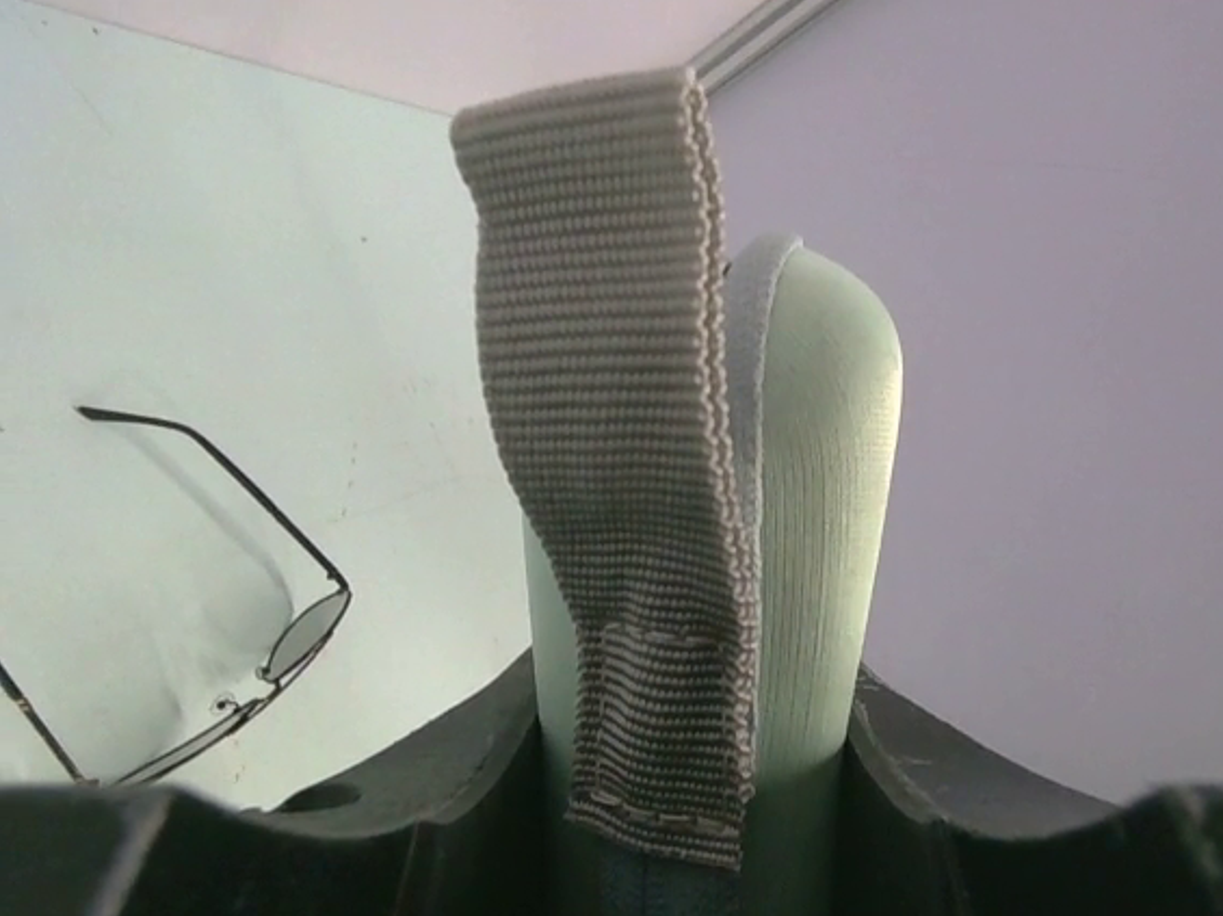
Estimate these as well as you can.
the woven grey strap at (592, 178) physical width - 2.3 cm
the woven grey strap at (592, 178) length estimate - 7.1 cm
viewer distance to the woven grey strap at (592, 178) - 7.0 cm
